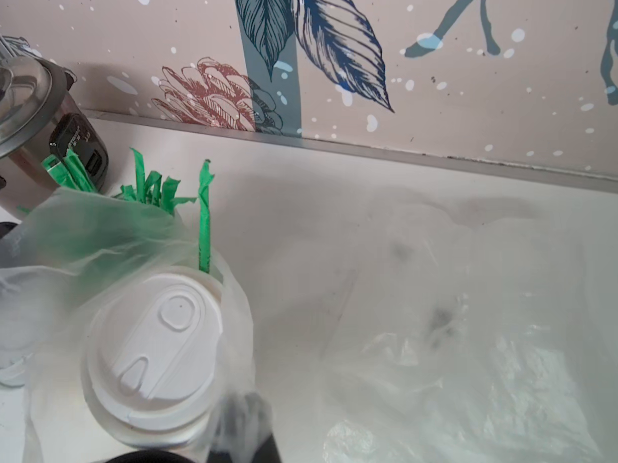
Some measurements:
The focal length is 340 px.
Input: How far does the spot at (577, 93) lie from the point of view of this shot in centimeters?
Output: Approximately 46.3 cm.
Input: Range to the spot at (434, 253) in centimeters?
Output: Approximately 46.7 cm.
Input: How far away from the viewer does the spot at (333, 253) sit in centimeters?
Output: Approximately 47.0 cm.
Input: Checking: how far is the spot at (334, 159) from my camera right now in centimeters?
Output: Approximately 55.0 cm.
Input: Camera-to-spot at (420, 143) range in centimeters?
Output: Approximately 56.4 cm.
